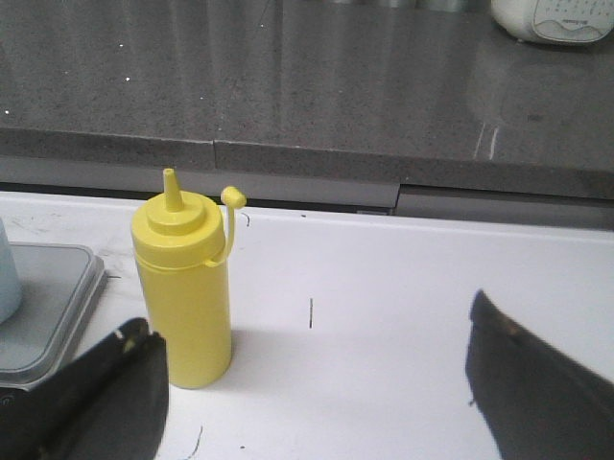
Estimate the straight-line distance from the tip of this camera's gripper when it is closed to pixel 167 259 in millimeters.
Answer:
208

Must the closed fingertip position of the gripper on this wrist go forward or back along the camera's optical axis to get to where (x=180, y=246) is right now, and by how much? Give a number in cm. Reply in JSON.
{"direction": "forward", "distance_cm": 18.3}

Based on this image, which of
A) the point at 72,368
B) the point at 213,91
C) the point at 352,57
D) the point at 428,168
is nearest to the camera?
the point at 72,368

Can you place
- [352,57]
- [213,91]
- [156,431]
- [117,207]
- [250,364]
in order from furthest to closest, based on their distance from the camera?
[352,57], [213,91], [117,207], [250,364], [156,431]

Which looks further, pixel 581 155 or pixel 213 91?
pixel 213 91

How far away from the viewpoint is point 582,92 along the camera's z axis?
0.72 meters

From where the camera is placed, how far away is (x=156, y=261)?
30.6cm

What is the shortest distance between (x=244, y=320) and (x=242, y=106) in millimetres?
288

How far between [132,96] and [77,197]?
0.484 ft

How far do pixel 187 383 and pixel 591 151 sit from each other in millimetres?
522

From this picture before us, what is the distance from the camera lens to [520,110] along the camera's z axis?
654mm

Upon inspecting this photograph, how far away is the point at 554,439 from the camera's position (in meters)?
0.08

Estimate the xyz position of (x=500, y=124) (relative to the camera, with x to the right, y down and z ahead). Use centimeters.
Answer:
(25.5, -12.3, 61.8)

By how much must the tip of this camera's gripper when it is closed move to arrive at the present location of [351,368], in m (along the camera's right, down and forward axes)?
(0.040, 0.102, 0.309)

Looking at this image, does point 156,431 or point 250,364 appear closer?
point 156,431

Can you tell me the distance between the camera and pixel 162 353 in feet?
0.38

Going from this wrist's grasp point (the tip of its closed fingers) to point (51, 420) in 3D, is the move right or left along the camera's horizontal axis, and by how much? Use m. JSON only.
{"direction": "left", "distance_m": 0.041}

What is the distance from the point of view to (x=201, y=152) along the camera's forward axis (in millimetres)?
546

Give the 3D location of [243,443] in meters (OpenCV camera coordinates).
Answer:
(-0.047, 0.173, 0.367)

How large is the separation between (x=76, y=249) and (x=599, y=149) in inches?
23.78

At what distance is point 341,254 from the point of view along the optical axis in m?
0.54

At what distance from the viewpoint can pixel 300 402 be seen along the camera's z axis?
1.301 feet

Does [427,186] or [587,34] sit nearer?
[427,186]

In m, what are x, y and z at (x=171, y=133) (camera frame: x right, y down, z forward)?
(-0.153, -0.098, 0.546)

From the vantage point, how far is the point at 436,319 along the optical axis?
1.560ft

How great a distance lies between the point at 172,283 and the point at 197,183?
28.7cm

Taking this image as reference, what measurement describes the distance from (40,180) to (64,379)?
1.935 ft
